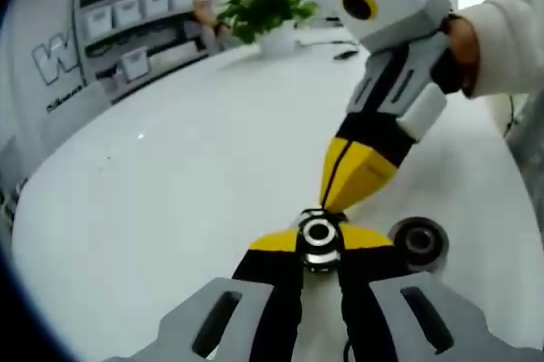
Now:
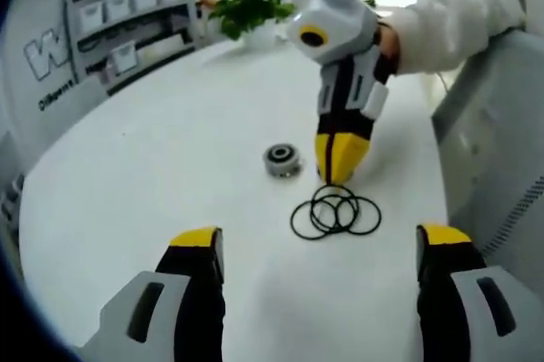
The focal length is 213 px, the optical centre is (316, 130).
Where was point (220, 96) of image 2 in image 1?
[226, 112]
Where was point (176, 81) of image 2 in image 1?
[179, 91]
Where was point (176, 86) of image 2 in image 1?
[178, 97]
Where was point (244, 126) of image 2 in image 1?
[255, 163]
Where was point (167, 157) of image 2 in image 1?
[147, 204]
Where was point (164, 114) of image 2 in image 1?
[156, 134]
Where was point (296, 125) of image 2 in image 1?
hidden
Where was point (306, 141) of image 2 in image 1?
hidden
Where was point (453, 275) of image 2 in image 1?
on the gripper
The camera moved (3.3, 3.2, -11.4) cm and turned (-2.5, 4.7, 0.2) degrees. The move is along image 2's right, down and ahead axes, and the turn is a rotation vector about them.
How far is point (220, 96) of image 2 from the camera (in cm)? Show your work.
In image 1: (226, 112)
Lens distortion: too large to triangulate
Depth ≈ 44.0 cm
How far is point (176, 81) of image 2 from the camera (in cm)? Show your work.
In image 1: (179, 91)
Lens distortion: too large to triangulate
Depth ≈ 60.1 cm
